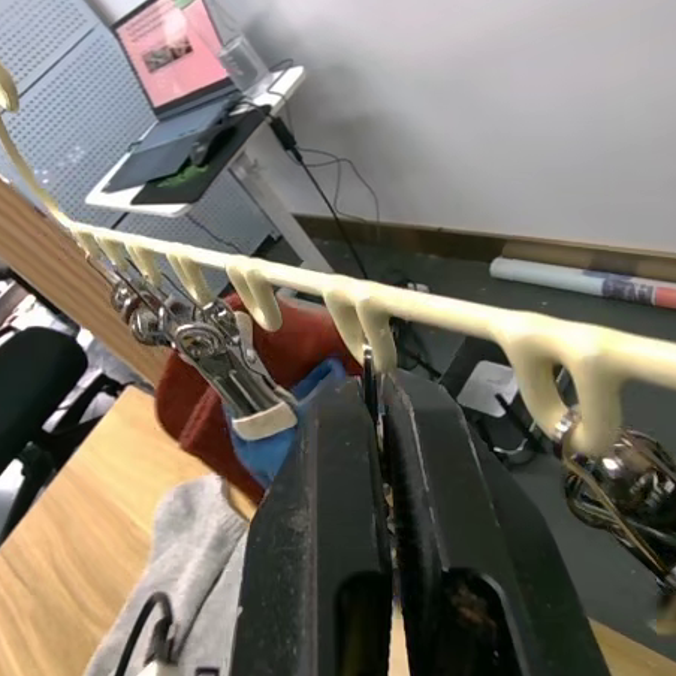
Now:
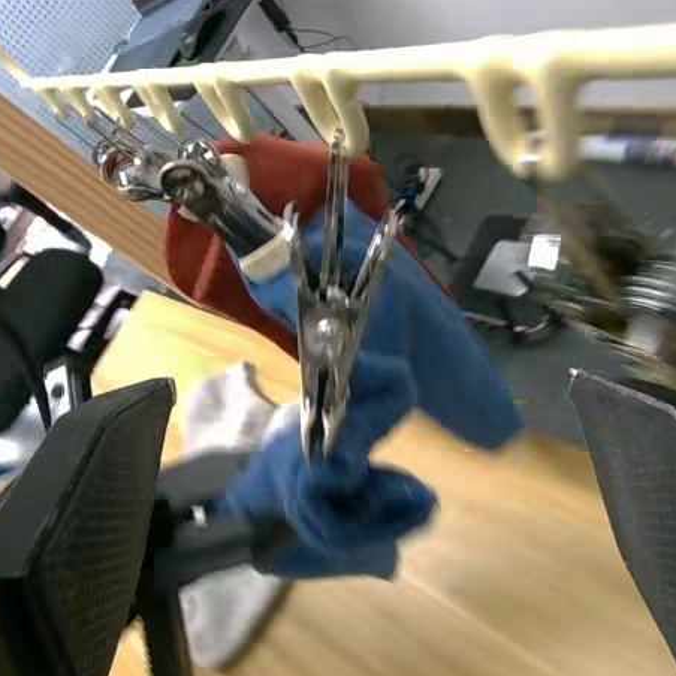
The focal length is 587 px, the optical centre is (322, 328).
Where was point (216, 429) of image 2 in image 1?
[184, 541]
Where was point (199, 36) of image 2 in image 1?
[210, 147]
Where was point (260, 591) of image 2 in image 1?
out of view
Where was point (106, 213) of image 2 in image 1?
[104, 314]
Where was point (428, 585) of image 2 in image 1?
out of view
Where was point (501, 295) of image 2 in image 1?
[482, 414]
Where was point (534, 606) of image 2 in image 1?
out of view
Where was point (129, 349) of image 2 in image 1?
[105, 444]
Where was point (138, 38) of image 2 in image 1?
[152, 141]
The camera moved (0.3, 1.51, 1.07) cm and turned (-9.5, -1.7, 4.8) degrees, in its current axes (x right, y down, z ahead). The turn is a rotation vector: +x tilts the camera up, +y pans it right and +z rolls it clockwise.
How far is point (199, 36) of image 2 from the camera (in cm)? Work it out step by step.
Same point in image 1: (210, 147)
Lens distortion: small
Corrected for the turn = (210, 147) rotated by (9.5, 1.7, -4.8) degrees = (201, 45)
Parallax in y = 45 - 36 = 9 px, too small to triangulate
Depth: about 104.7 cm
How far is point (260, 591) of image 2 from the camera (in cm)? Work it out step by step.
Same point in image 1: out of view, so can't triangulate
Depth: about 35.6 cm
